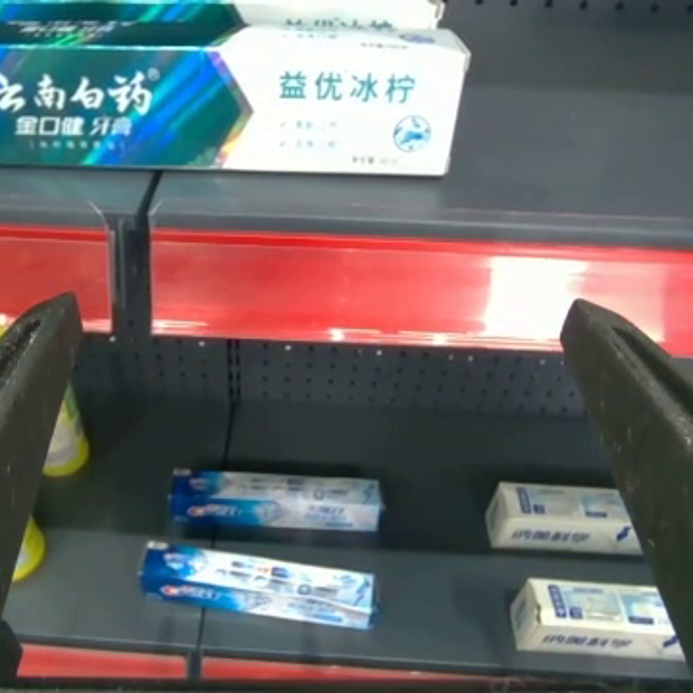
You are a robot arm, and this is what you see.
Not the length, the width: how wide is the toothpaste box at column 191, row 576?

1.9 inches

